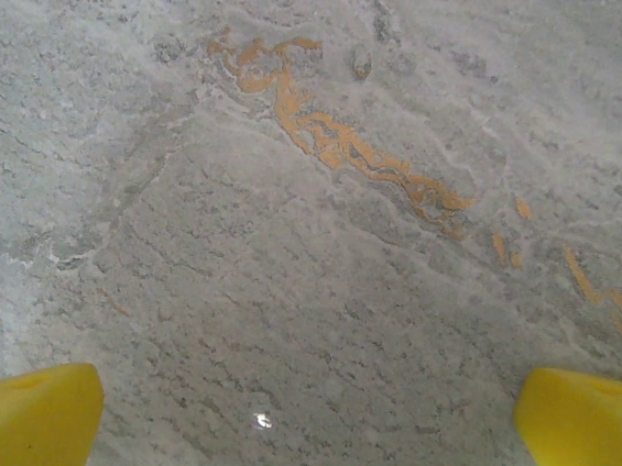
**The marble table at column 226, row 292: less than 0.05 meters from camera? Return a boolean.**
false

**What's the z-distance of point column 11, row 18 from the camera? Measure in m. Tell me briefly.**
Around 0.114 meters.

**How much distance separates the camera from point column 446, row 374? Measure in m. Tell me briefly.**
Approximately 0.095 meters.

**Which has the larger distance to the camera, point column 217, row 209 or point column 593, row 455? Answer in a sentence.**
Point column 217, row 209 is the farther one.

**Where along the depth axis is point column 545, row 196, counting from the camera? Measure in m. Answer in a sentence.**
I'd estimate 0.091 meters.

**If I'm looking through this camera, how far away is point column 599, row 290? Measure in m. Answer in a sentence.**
The depth is 0.089 meters.

